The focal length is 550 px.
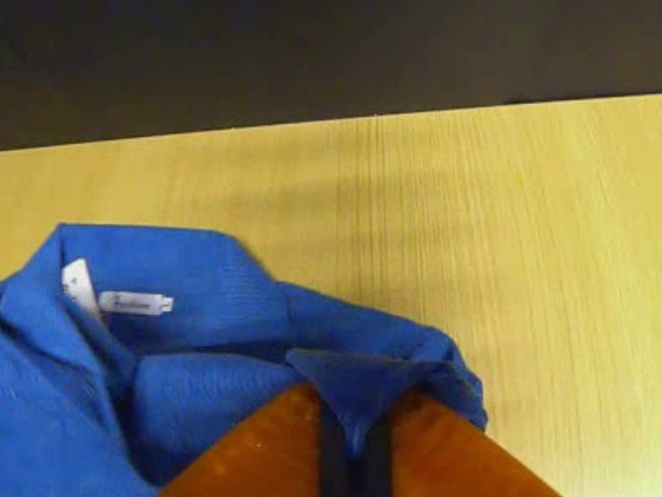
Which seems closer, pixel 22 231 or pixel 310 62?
pixel 310 62

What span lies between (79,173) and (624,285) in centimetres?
40.3

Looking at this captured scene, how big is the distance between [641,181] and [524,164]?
0.270ft

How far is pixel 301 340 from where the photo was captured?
288 mm

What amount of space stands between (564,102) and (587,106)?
1.8 centimetres

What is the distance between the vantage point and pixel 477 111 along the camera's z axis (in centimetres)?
36.1

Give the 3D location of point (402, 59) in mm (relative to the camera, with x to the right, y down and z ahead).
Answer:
(43, -126, 297)

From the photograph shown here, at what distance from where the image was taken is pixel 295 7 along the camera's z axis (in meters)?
0.249

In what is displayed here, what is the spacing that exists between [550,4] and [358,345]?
23.0cm

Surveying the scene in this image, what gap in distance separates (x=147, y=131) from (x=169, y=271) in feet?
0.480

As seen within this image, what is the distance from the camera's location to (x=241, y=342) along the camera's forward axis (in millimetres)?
293

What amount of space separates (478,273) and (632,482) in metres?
0.165

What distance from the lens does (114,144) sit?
40.6 cm

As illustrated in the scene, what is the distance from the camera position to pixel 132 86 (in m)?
0.323

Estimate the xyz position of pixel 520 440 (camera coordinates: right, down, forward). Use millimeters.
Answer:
(95, 115, 248)

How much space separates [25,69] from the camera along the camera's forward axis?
29.8 cm

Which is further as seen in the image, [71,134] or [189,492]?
[71,134]

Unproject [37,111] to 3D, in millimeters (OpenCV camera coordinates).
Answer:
(-227, -111, 355)

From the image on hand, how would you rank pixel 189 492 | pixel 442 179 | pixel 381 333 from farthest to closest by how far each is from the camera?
pixel 442 179, pixel 381 333, pixel 189 492

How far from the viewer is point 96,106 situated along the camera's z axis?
1.144ft

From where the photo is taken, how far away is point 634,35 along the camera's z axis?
0.853 feet

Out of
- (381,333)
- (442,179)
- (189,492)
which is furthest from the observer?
(442,179)
